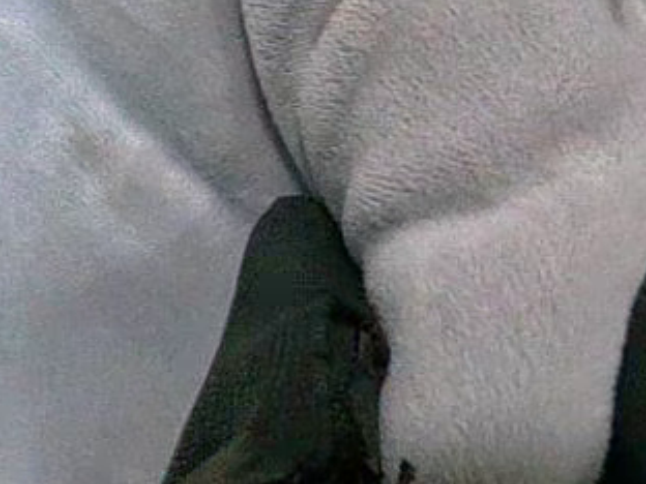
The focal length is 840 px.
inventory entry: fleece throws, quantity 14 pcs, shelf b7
> Next, the distance between the spot at (249, 125) and the point at (139, 102). Report lengths in centimetres. Reply in plain English.
The vector from the spot at (249, 125) to the point at (139, 102) has a length of 1.7 cm.
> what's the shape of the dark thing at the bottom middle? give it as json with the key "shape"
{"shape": "tapered with a rounded top"}
> Can you tell how far the point at (139, 102) is from the camera in centimetres? Reply in plain English.
The z-distance from the camera to the point at (139, 102) is 10.7 cm.
> How far into the scene is the spot at (249, 125), counting from the camera in centimetres? Reply in plain English.
Along the camera's viewing axis, the spot at (249, 125) is 10.0 cm out.
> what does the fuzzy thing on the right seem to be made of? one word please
fabric
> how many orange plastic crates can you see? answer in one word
zero
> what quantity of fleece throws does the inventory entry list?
the entry lists 14 pcs of fleece throws.
> Does the camera see the point at (81, 11) at a greater distance than the point at (539, 61)? Return a boolean.
True
